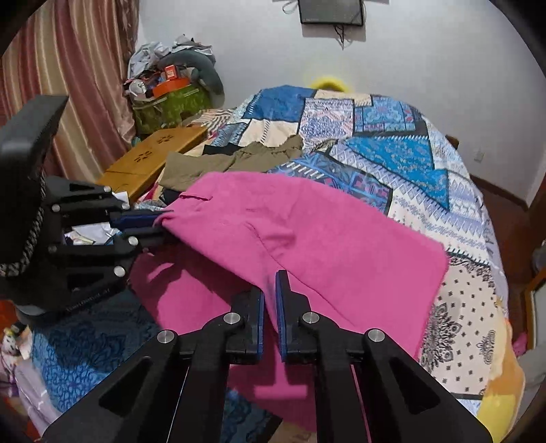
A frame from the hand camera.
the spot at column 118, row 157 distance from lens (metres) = 1.343
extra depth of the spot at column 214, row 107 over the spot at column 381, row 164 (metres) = 1.311
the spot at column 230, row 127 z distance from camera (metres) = 0.631
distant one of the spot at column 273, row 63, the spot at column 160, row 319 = spot at column 273, row 63
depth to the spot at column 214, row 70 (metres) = 1.300
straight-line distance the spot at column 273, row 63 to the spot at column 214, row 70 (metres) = 0.482
